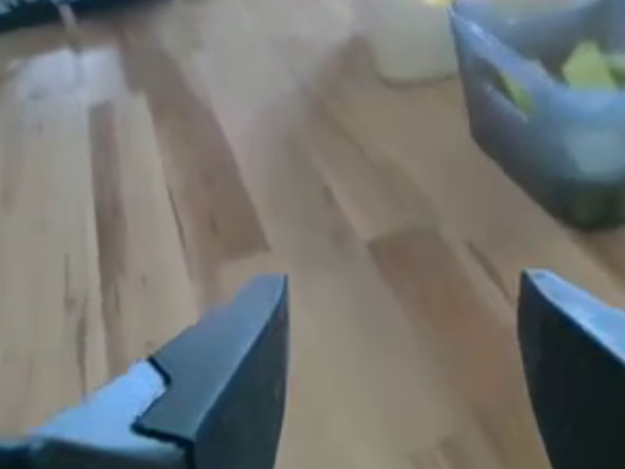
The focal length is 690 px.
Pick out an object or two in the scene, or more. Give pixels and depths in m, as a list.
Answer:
- green blocks [604, 67]: 0.377 m

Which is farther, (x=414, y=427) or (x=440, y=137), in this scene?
(x=440, y=137)

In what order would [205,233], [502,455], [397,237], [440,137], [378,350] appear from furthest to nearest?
[440,137], [205,233], [397,237], [378,350], [502,455]

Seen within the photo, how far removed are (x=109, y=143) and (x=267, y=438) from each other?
408mm

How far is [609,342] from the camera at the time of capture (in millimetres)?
79

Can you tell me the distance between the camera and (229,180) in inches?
16.18

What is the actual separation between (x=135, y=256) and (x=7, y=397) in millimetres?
93

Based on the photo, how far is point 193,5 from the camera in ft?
2.17

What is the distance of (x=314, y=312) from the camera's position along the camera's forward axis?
317mm

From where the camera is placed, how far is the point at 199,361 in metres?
0.08

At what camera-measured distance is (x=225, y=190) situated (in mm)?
402

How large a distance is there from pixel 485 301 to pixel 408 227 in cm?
6.4

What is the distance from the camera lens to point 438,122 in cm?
42.4

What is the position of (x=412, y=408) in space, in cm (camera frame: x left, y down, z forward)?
(-3.9, 6.6, 27.0)

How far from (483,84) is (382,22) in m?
0.12

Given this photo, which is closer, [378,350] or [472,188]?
[378,350]

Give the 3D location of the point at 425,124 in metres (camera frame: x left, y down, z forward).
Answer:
(-0.071, -0.069, 0.425)

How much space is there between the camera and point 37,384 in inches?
12.18
